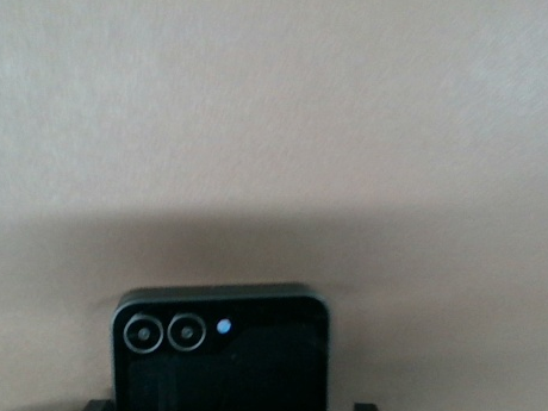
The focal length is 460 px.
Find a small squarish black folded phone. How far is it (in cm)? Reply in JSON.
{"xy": [224, 405], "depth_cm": 14.9}
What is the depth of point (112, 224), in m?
0.148
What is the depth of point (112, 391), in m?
0.156
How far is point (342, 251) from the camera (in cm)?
16.4
